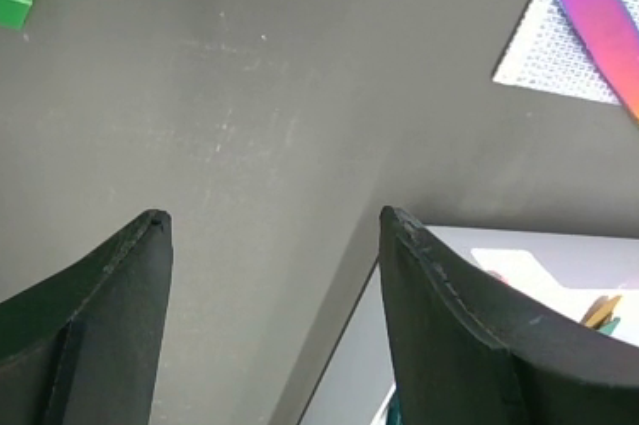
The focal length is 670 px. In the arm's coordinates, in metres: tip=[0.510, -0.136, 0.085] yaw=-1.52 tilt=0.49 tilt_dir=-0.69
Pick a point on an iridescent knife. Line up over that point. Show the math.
Iridescent knife: pixel (612, 43)
Going straight down, the gripper lands at: (205, 108)
Gap right in the picture ≈ 0.146 m
Gap up in the picture ≈ 0.004 m
Picture right, in the arm's axes = (cos(yaw), sin(yaw)) = (cos(-1.52), sin(-1.52)) = (0.051, -0.999)
Picture up, in the arm's axes = (-sin(yaw), cos(yaw)) = (0.999, 0.051)
Move = gap right · picture right + gap up · picture up = 0.146 · (0.051, -0.999) + 0.004 · (0.999, 0.051) = (0.011, -0.146) m
Goal = tip + move = (0.510, -0.136) + (0.011, -0.146) = (0.521, -0.282) m
Distance to move = √(0.011² + (-0.146)²) = 0.146 m
Lined up to begin with (within 0.02 m)? 0.146 ≥ 0.02, so no
